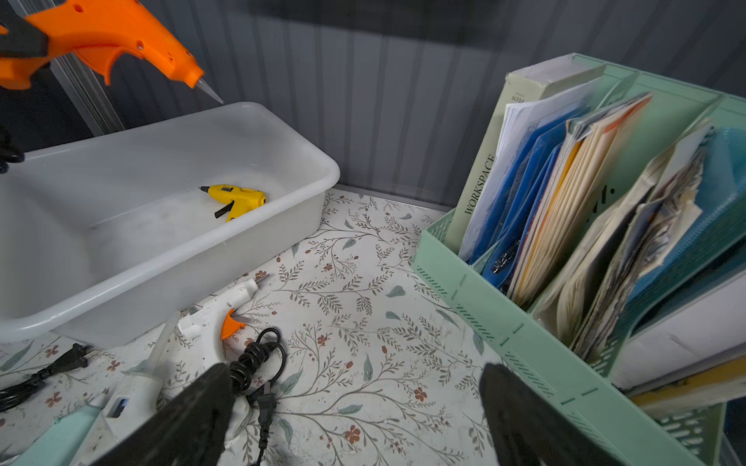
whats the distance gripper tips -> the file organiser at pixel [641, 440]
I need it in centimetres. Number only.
34.1
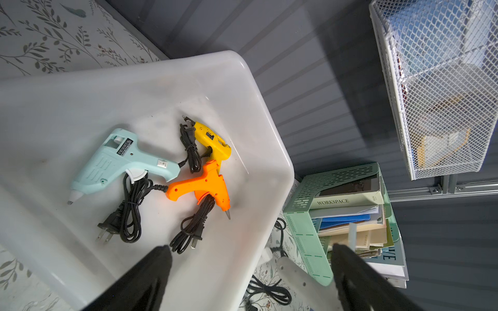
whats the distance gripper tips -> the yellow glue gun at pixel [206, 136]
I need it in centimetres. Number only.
30.8
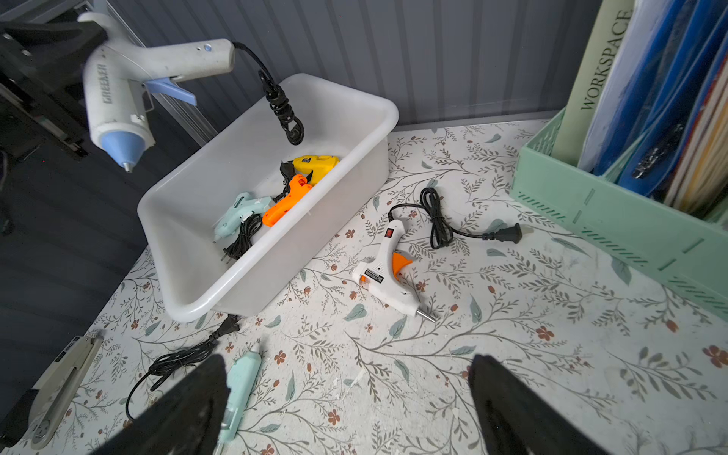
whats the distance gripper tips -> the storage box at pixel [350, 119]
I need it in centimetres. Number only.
43.6
